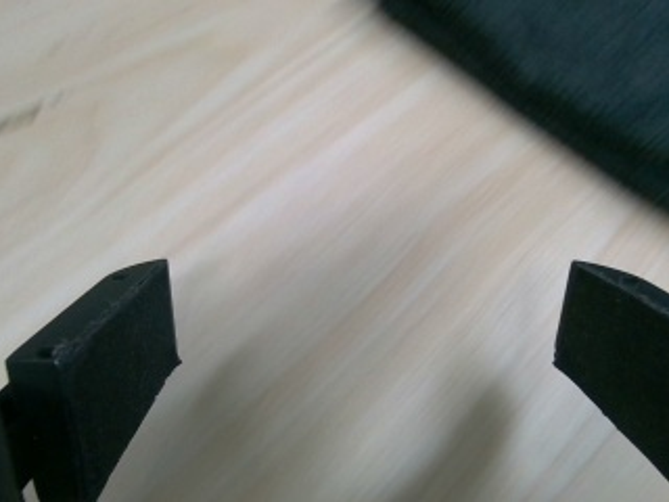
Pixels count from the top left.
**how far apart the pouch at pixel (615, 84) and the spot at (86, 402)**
About 17.6 cm apart.

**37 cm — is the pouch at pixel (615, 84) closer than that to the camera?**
Yes.

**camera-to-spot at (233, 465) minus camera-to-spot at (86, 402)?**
4.3 cm, approximately.

